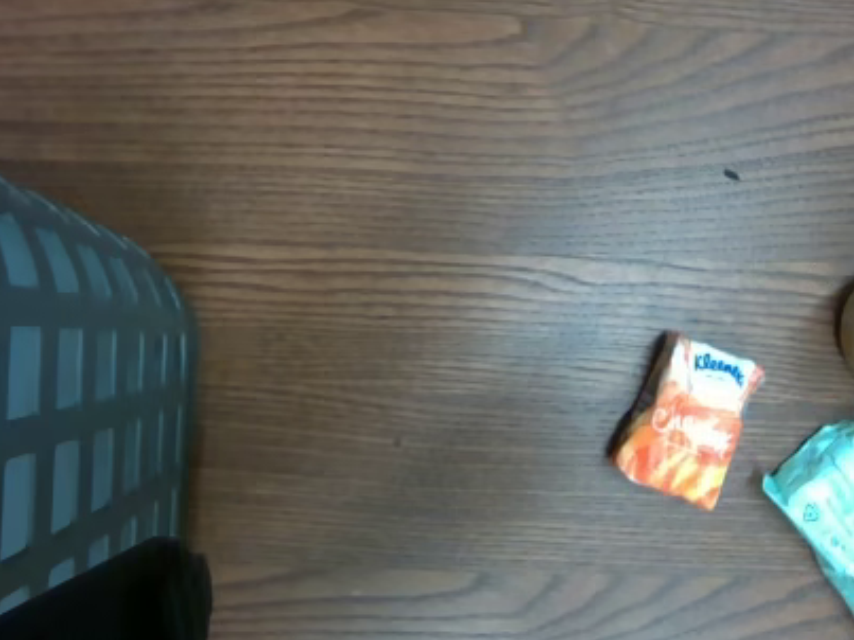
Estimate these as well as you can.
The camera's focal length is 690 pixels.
* **the orange tissue pack at (691, 418) range from camera (m):** 0.33
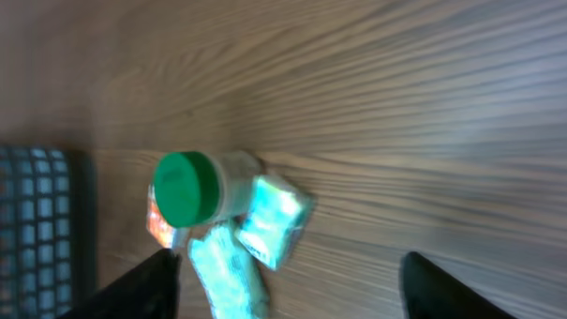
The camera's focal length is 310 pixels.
* **the green-lidded jar at (188, 188) range from camera (m):** 0.25
